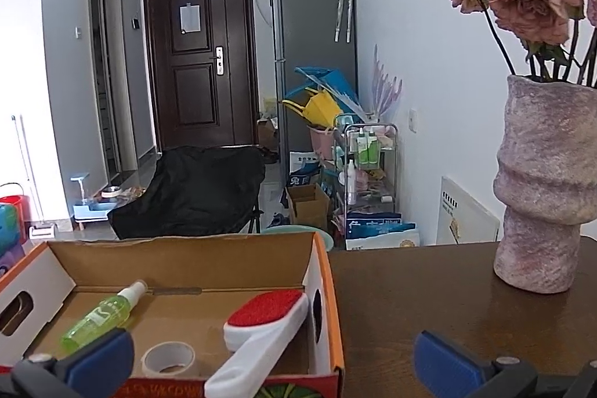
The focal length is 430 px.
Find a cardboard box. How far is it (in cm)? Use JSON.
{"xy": [308, 203], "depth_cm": 222.2}
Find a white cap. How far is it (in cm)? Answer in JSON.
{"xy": [137, 289], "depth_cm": 44.0}
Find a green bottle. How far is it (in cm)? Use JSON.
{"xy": [111, 313], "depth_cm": 39.4}
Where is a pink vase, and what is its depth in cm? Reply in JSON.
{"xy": [553, 161], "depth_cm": 37.0}
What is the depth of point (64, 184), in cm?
261.8
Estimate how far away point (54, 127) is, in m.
2.459
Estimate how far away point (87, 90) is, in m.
2.997
